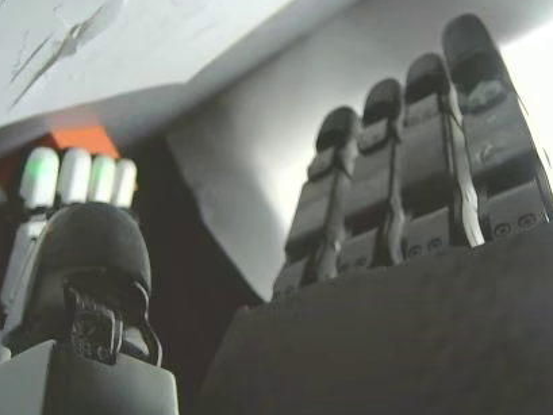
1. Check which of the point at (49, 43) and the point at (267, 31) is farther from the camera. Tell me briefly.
The point at (267, 31), by depth.
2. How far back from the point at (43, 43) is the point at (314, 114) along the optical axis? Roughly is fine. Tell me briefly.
Looks like 30 centimetres.
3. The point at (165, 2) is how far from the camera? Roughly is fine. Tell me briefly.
About 19 centimetres from the camera.
